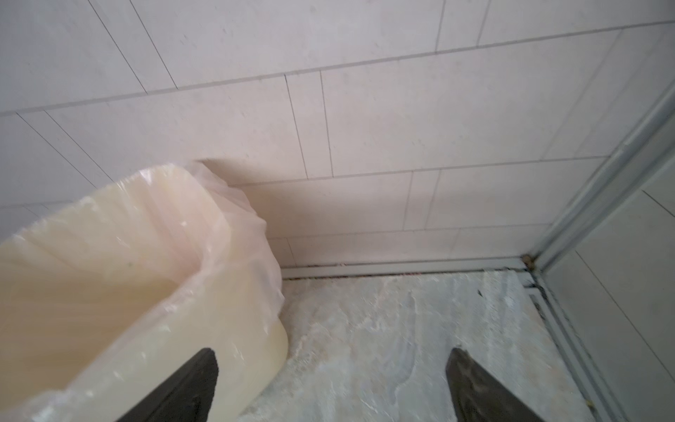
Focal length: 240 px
[request] Depth to the surface at 193,389, please.
[reply] 73 millimetres
[request] Is the surface at 508,70 less than 140 millimetres away from where the picture was taken?
[reply] No
[request] Give the range difference of the surface at 587,289 relative to the surface at 416,91.
[reply] 106 millimetres
[request] In this picture, how far from the camera is the surface at 584,22?
[reply] 214 millimetres
[request] Would you say the surface at 559,343 sits under 600 millimetres away from the camera?
[reply] Yes
